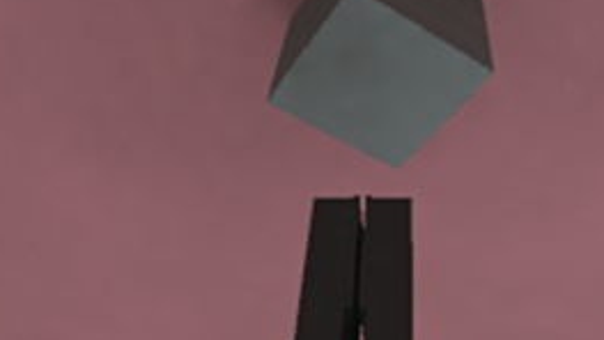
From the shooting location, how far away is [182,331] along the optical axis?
35.3cm

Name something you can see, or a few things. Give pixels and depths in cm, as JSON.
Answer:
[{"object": "cube", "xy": [382, 47], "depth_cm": 15.8}]

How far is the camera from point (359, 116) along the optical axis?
0.174m

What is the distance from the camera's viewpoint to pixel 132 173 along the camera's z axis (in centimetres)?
26.7

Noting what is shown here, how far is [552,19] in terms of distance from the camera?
7.52 inches

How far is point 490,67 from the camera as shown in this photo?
159 mm

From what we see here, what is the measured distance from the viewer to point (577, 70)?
203 mm

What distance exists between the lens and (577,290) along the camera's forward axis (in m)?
0.287
